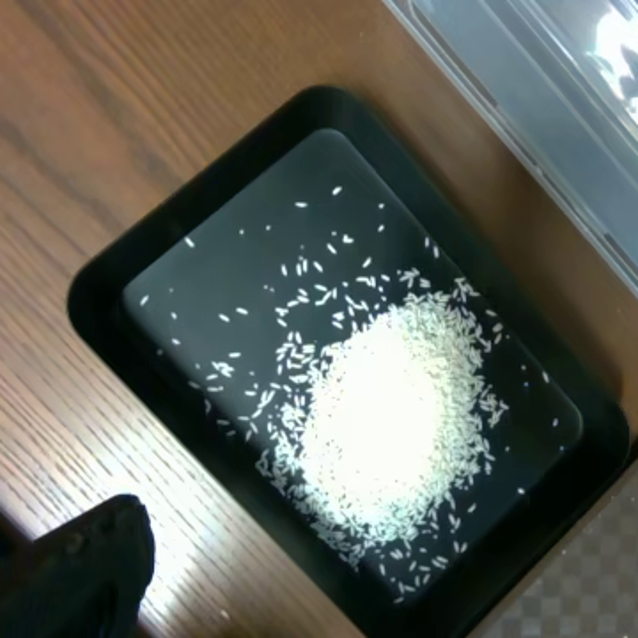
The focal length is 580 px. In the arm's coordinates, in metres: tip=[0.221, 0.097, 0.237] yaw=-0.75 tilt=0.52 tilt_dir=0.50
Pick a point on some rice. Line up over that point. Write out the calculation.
Rice: pixel (394, 408)
Going straight down, the gripper lands at: (329, 390)
Gap right in the picture ≈ 0.039 m
Gap up in the picture ≈ -0.011 m
Picture right, in the arm's axes = (cos(yaw), sin(yaw)) = (cos(-0.75), sin(-0.75)) = (0.732, -0.682)
Picture up, in the arm's axes = (-sin(yaw), cos(yaw)) = (0.682, 0.732)
Move = gap right · picture right + gap up · picture up = 0.039 · (0.732, -0.682) + (-0.011) · (0.682, 0.732) = (0.021, -0.035) m
New position = tip + move = (0.221, 0.097) + (0.021, -0.035) = (0.242, 0.062) m
Distance to move = √(0.021² + (-0.035)²) = 0.041 m
Lined up to begin with (within 0.02 m)? 0.041 ≥ 0.02, so no
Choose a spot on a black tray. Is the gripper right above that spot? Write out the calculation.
Black tray: pixel (190, 282)
Going straight down, the gripper lands at: (329, 390)
Gap right in the picture ≈ -0.079 m
Gap up in the picture ≈ 0.060 m
Picture right, in the arm's axes = (cos(yaw), sin(yaw)) = (cos(-0.75), sin(-0.75)) = (0.732, -0.682)
Picture up, in the arm's axes = (-sin(yaw), cos(yaw)) = (0.682, 0.732)
Move = gap right · picture right + gap up · picture up = -0.079 · (0.732, -0.682) + 0.060 · (0.682, 0.732) = (-0.017, 0.098) m
New position = tip + move = (0.221, 0.097) + (-0.017, 0.098) = (0.204, 0.195) m
Distance to move = √((-0.017)² + 0.098²) = 0.099 m
Lined up (within 0.02 m)? 0.099 ≥ 0.02, so no
